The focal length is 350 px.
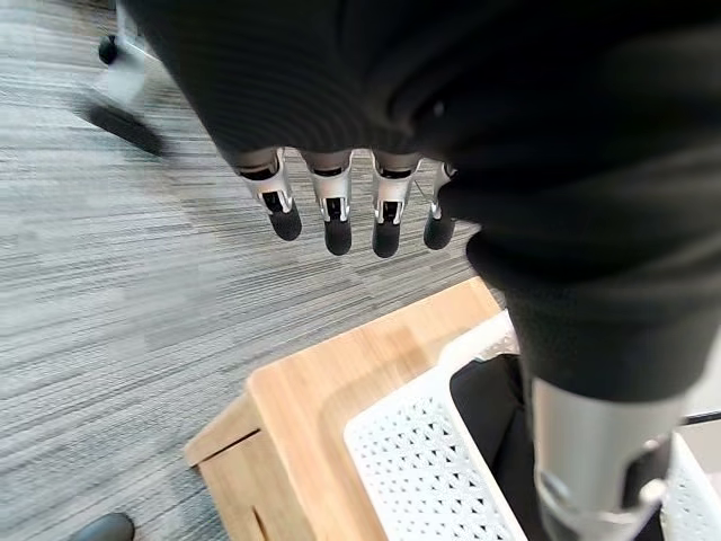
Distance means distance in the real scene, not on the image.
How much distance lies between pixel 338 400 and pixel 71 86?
954 mm

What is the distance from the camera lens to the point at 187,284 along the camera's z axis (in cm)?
72.2

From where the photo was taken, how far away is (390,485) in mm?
262

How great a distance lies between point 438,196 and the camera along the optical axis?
68mm

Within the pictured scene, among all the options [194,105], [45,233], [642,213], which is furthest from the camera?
[45,233]

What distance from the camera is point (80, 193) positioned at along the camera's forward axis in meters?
0.691

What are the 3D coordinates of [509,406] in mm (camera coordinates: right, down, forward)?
(126, 102, 310)

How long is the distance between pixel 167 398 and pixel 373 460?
0.500 m

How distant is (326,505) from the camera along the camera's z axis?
0.271 m

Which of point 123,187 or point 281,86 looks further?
point 123,187

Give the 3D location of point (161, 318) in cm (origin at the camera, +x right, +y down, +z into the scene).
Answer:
(-39.2, 5.1, 66.9)

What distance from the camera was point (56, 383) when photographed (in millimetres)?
545

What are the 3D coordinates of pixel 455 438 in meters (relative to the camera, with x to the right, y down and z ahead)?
(0.052, 0.087, 0.207)

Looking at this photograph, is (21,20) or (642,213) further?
(21,20)

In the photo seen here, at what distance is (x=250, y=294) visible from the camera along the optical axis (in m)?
0.784

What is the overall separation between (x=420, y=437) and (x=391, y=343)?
124 mm

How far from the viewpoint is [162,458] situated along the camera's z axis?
0.577m

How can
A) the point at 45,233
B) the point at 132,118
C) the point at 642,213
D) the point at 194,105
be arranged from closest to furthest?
the point at 642,213 → the point at 194,105 → the point at 45,233 → the point at 132,118

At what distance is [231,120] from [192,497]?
678mm

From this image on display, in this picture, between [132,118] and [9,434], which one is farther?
[132,118]

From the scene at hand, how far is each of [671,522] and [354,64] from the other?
0.471 metres

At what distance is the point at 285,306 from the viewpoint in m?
0.820

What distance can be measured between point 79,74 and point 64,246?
0.442 m
